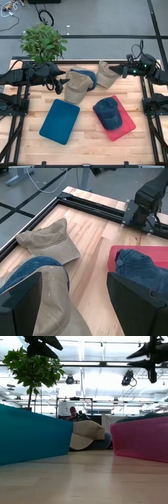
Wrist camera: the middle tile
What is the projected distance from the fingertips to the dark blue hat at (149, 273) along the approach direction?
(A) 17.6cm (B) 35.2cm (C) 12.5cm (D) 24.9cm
(D) 24.9cm
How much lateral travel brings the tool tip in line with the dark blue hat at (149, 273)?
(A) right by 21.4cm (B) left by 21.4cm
(A) right by 21.4cm
